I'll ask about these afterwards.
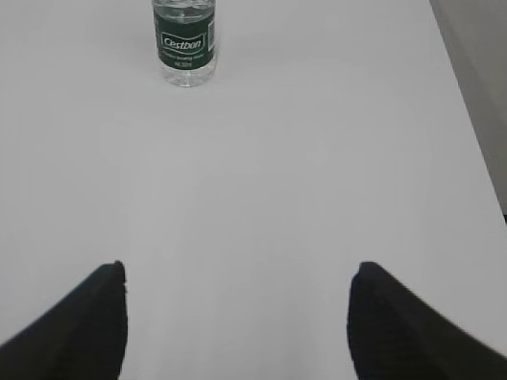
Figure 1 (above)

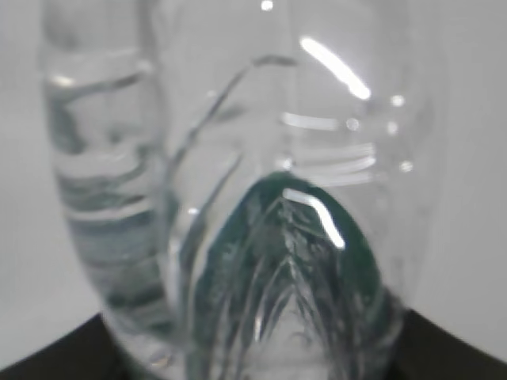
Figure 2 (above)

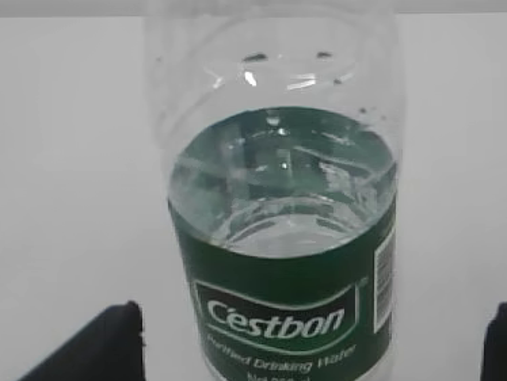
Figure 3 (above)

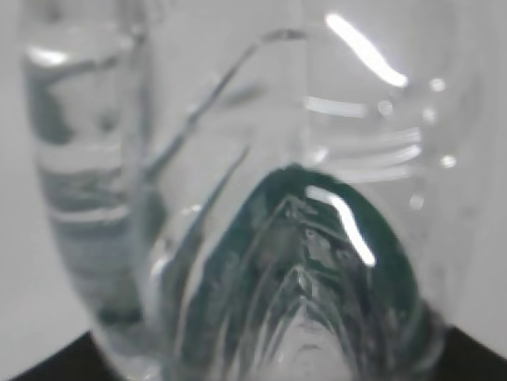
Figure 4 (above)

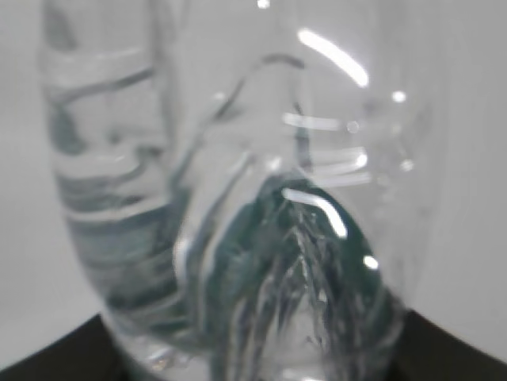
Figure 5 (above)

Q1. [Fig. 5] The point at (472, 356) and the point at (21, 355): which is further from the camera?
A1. point at (21, 355)

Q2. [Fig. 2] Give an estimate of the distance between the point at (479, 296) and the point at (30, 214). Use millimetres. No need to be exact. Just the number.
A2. 362

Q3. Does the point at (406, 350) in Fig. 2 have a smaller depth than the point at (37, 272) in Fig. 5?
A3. Yes

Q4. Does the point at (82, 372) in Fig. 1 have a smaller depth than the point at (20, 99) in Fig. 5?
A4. Yes

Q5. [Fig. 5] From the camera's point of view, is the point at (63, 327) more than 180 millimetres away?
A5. Yes

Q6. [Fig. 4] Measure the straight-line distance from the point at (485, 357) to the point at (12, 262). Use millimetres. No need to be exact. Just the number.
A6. 298

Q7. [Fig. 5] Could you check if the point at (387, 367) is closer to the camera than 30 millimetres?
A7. No

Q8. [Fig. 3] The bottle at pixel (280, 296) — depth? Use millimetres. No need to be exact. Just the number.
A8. 154

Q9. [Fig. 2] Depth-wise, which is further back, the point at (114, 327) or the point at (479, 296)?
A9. point at (479, 296)

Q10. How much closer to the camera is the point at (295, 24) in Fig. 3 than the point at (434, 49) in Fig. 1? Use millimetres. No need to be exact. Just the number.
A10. 133

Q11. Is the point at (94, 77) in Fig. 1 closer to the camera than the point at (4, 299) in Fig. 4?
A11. No

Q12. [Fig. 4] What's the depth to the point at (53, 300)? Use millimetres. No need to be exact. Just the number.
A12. 343

